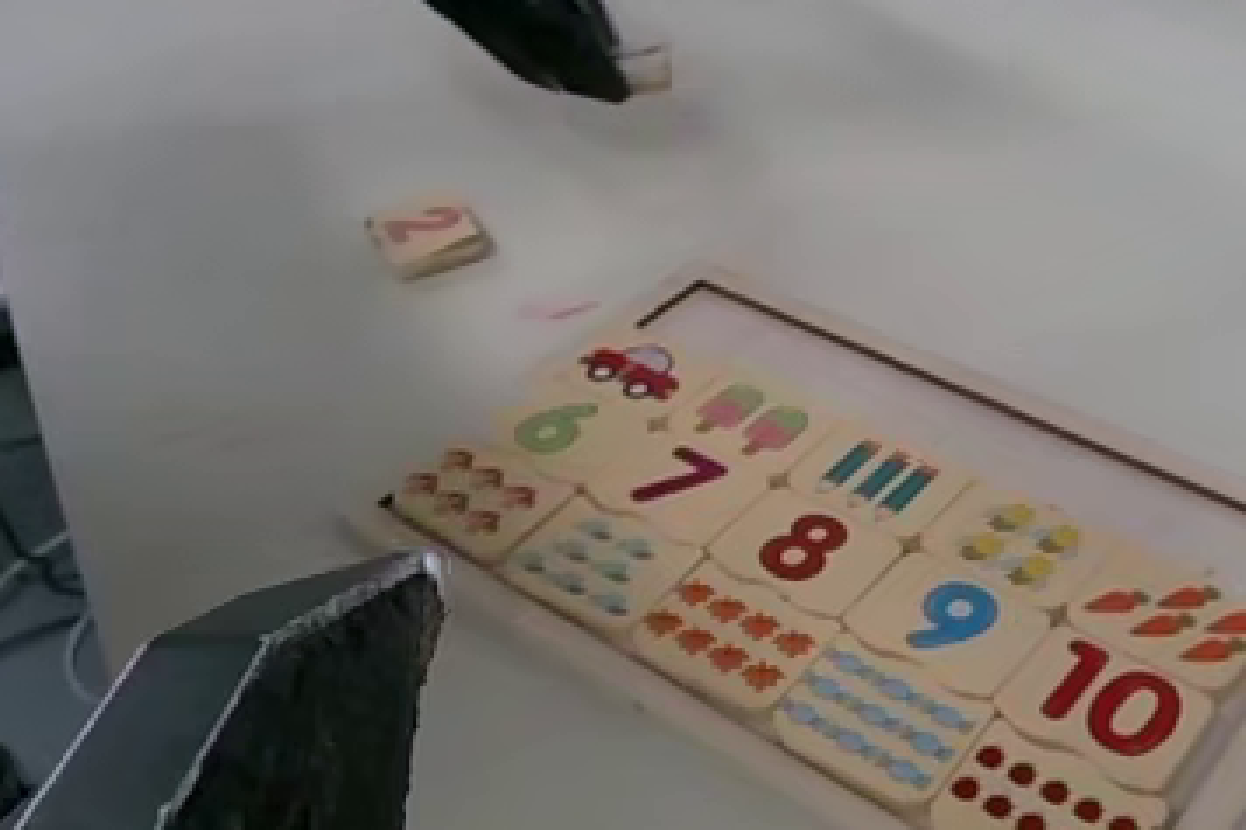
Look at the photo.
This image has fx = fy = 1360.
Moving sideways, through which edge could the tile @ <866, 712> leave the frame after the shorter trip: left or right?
right
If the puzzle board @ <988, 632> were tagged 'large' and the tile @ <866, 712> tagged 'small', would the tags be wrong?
no
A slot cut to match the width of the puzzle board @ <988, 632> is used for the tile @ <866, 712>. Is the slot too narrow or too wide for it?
too wide
